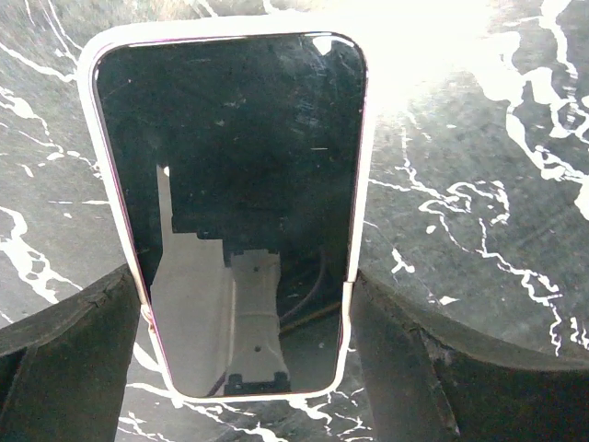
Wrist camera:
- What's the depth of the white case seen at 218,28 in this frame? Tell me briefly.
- Roughly 9.1 centimetres from the viewpoint.
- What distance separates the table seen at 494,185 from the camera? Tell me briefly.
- Estimated at 17.0 centimetres.
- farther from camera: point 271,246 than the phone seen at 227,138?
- Yep.
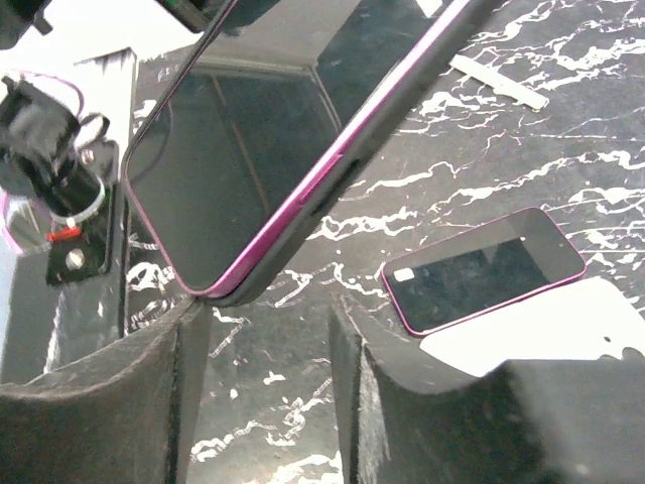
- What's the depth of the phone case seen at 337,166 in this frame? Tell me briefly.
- Roughly 10.8 centimetres from the viewpoint.
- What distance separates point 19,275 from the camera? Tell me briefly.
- Estimated at 44.2 centimetres.
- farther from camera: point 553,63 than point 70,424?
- Yep.
